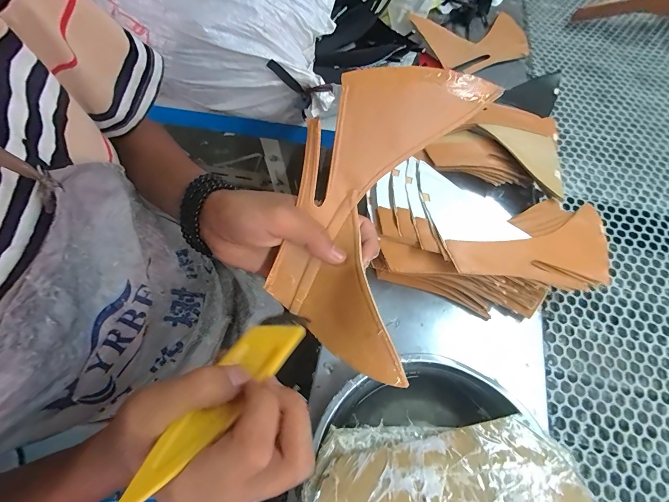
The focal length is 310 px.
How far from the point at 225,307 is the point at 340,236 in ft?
0.869

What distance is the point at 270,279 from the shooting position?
0.250 meters

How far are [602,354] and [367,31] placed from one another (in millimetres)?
619

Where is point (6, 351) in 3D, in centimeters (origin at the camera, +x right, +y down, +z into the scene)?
(-19.9, 6.1, 18.8)

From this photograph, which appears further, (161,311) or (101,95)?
(161,311)

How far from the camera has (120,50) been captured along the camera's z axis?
29.1cm

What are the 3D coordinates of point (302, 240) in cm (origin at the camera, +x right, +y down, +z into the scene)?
(-2.4, -0.8, 23.6)

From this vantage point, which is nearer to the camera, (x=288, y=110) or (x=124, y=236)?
(x=124, y=236)

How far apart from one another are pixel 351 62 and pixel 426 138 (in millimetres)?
300

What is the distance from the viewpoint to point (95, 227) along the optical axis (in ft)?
0.872

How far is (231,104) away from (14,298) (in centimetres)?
34.6

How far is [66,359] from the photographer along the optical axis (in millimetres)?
254

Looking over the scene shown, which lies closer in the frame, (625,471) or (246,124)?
(625,471)

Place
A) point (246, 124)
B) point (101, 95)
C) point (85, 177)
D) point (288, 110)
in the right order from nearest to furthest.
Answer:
point (85, 177) → point (101, 95) → point (288, 110) → point (246, 124)

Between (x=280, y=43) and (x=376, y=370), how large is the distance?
38.6 centimetres

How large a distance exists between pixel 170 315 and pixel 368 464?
0.275m

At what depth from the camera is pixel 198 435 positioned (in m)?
0.161

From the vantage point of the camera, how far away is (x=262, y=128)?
1.694 ft

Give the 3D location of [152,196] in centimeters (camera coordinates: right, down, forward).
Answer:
(-19.4, -5.8, 33.0)

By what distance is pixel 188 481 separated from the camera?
14.4 centimetres

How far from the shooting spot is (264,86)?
40.9cm

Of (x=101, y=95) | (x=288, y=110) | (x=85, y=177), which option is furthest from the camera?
(x=288, y=110)

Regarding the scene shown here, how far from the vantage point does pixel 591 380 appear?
35.2cm
